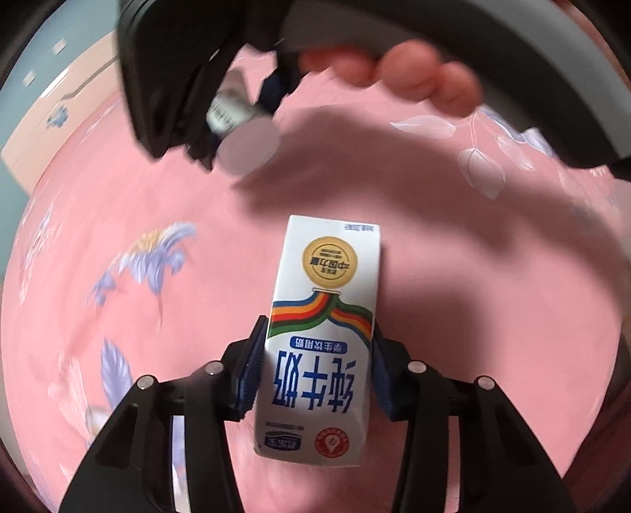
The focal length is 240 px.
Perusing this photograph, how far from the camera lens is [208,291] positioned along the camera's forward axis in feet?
0.501

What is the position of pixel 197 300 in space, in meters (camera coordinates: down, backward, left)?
(0.027, -0.150, 0.083)

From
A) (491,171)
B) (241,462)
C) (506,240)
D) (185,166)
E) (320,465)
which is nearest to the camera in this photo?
(320,465)

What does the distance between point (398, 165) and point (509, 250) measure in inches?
4.38

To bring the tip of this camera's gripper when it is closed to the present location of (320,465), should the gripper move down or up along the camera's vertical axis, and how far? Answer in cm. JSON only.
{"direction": "down", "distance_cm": 5.1}

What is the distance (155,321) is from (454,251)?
8.60 inches

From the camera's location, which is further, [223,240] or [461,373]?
[223,240]

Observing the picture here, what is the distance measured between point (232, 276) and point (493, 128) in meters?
0.303

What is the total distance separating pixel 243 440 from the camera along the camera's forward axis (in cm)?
10.8

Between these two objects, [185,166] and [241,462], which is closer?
[241,462]

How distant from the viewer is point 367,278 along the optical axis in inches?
4.42

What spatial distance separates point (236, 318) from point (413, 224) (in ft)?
0.435

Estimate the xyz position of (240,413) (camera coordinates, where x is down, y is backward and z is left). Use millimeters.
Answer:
(50, -65, 26)

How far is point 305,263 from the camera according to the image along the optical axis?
0.115 m

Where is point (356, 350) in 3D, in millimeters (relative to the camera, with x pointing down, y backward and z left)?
(38, -99, -17)

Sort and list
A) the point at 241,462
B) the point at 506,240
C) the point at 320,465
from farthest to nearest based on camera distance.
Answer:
the point at 506,240 → the point at 241,462 → the point at 320,465

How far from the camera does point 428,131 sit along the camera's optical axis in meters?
0.191

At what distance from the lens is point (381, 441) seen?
0.330 ft

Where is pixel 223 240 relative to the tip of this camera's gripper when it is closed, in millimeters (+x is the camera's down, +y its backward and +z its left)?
(-51, -39, 70)

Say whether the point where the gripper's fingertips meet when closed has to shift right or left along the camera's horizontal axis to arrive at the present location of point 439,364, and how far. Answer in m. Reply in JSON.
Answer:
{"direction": "right", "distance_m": 0.068}

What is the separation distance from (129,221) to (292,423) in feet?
0.821

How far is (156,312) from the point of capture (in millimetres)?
149

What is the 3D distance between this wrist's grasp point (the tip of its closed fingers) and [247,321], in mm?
44

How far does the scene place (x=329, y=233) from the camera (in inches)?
4.79

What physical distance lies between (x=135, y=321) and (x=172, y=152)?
0.212m

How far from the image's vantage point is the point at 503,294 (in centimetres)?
12.3
